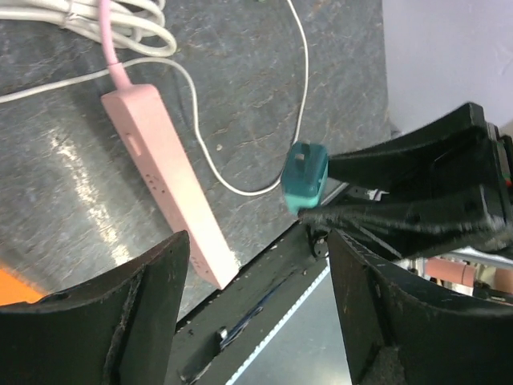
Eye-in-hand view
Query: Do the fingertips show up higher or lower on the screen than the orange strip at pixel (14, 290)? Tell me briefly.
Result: The fingertips are higher in the photo.
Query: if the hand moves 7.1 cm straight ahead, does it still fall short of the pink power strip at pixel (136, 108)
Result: Yes
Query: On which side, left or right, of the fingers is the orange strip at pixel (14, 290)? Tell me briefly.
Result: The lateral correction needed for the orange strip at pixel (14, 290) is to the left.
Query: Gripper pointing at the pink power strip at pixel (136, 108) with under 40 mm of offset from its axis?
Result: No
